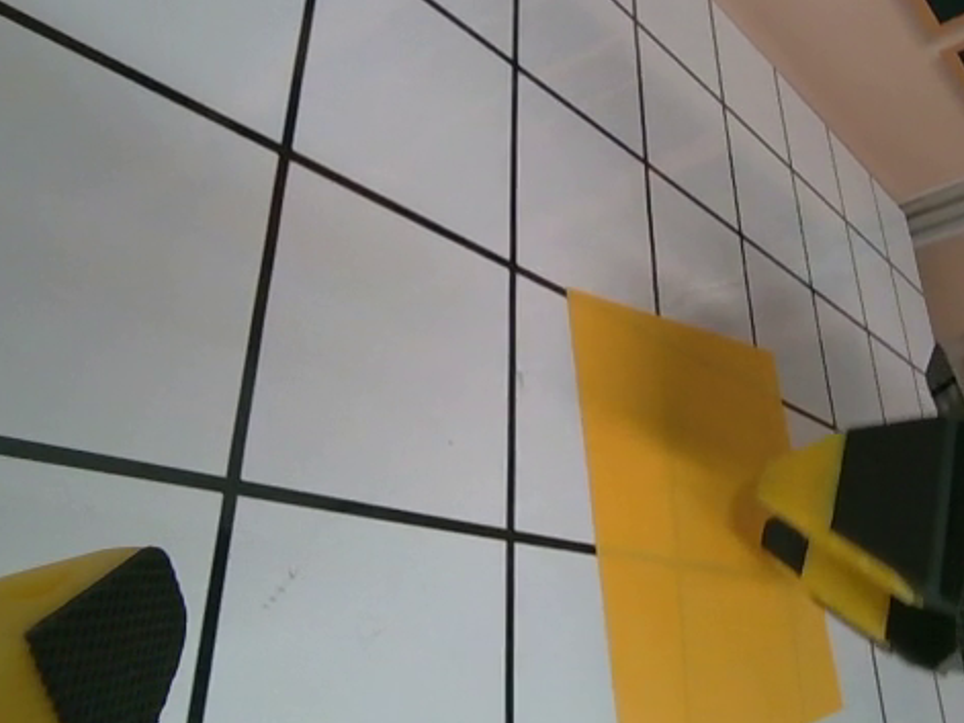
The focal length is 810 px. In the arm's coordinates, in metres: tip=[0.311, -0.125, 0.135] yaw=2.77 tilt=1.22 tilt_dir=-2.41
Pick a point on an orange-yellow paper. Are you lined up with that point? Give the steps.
Orange-yellow paper: pixel (719, 650)
Going straight down, the gripper lands at: (88, 658)
Offset right in the picture ≈ 0.251 m
Offset up in the picture ≈ 0.023 m
Picture right, in the arm's axes = (cos(yaw), sin(yaw)) = (cos(2.77), sin(2.77)) = (-0.932, 0.363)
Picture up, in the arm's axes = (-sin(yaw), cos(yaw)) = (-0.363, -0.932)
Move = offset right × picture right + offset up × picture up = 0.251 × (-0.932, 0.363) + 0.023 × (-0.363, -0.932) = (-0.242, 0.070) m
Target = tip + move = (0.311, -0.125) + (-0.242, 0.070) = (0.069, -0.055) m
Length of the move = √((-0.242)² + 0.070²) = 0.252 m
Lined up (within 0.02 m)? 0.252 ≥ 0.02, so no
